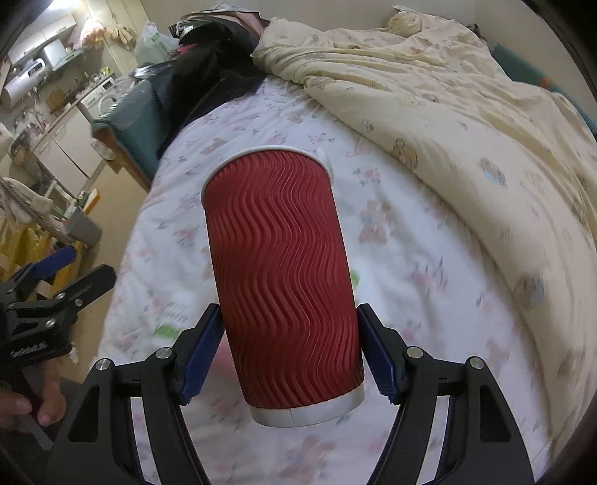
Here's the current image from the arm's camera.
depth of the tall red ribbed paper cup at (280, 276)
Approximately 90 mm
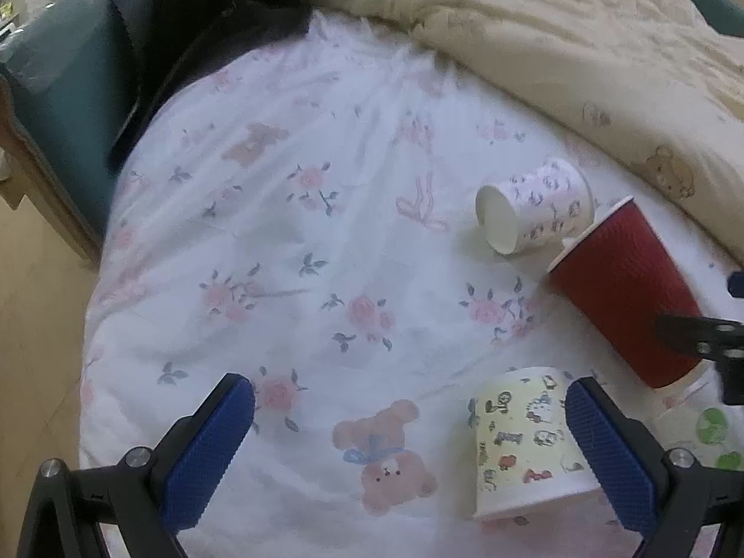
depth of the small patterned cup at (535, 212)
Approximately 233 mm
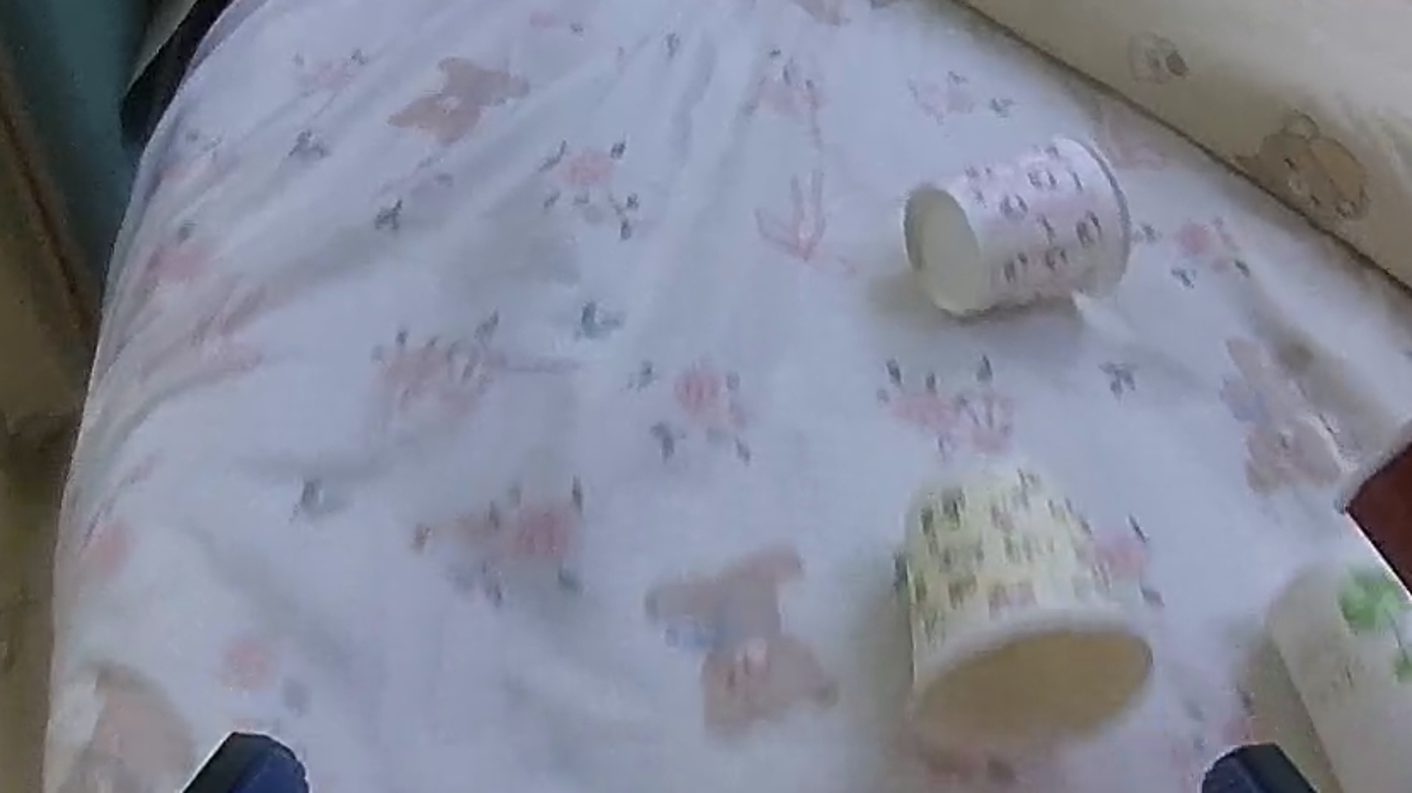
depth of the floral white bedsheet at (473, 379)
Approximately 358 mm
